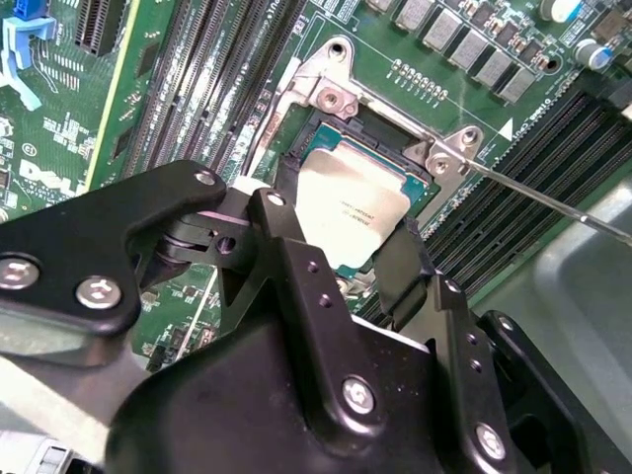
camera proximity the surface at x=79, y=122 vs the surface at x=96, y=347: the surface at x=96, y=347
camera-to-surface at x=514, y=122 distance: 5.4 in
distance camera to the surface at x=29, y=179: 6.0 in
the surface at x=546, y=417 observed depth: 3.7 in
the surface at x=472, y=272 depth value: 6.9 in
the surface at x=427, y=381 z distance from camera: 3.4 in
